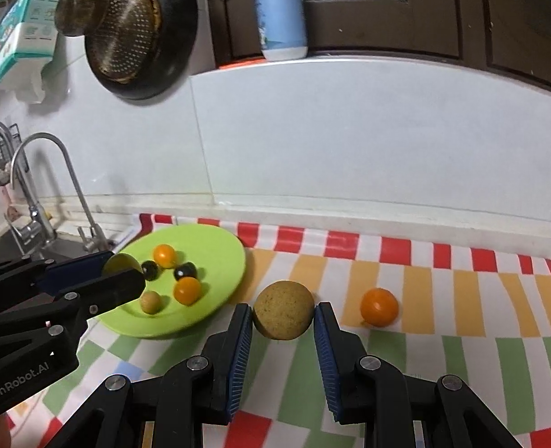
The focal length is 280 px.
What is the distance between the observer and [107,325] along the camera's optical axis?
0.868 feet

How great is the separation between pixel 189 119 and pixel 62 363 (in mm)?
365

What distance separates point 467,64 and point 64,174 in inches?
32.84

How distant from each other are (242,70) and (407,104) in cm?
20.5

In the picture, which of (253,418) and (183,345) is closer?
(253,418)

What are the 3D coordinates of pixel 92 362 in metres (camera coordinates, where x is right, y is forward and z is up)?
(-0.211, 0.237, -0.155)

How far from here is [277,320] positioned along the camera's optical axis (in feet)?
0.36

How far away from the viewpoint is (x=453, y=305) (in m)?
0.26

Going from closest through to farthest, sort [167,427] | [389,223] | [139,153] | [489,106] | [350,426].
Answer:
1. [167,427]
2. [350,426]
3. [489,106]
4. [389,223]
5. [139,153]

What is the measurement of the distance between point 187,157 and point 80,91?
0.28 meters

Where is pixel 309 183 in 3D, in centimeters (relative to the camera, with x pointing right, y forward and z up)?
(4.6, 37.3, 5.5)

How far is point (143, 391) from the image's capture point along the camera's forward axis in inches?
2.58

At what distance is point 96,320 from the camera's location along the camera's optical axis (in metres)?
0.29

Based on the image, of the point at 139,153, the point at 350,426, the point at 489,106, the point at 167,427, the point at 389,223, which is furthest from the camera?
the point at 139,153

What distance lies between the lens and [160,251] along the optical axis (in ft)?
1.18

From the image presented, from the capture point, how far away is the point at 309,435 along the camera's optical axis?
0.563ft

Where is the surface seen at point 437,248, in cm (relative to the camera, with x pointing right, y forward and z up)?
(21.9, 33.0, -3.1)

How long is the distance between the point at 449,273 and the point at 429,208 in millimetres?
91

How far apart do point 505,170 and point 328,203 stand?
257mm

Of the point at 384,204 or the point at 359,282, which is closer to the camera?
the point at 359,282

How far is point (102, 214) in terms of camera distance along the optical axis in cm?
52.7

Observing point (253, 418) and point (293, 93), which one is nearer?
point (253, 418)

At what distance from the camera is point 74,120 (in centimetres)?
43.3
